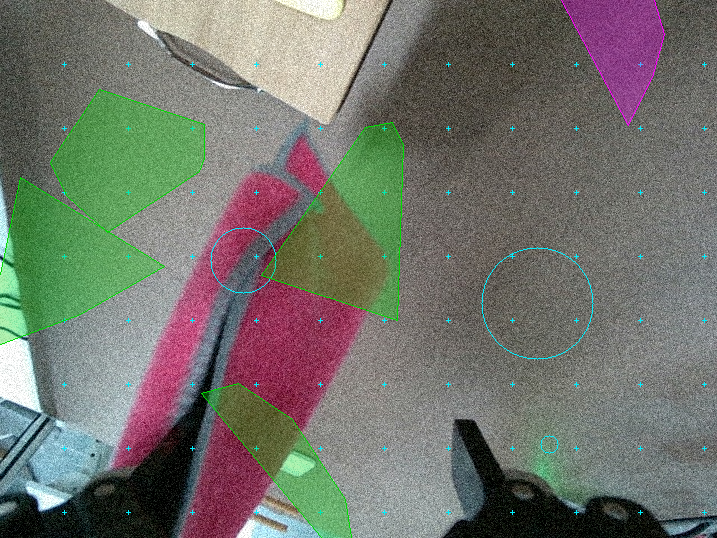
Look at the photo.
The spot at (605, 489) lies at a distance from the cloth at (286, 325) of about 78 centimetres.
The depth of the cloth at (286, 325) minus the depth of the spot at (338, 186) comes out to -26 centimetres.
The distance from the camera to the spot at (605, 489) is 72 centimetres.
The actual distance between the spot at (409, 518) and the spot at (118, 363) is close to 74 centimetres.
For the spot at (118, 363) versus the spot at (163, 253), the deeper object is the spot at (118, 363).
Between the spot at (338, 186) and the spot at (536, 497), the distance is 36 centimetres.
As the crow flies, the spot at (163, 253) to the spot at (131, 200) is 8 centimetres.
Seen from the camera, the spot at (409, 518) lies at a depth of 102 centimetres.
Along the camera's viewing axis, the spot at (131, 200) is 50 centimetres out.
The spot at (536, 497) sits 10 centimetres from the camera.
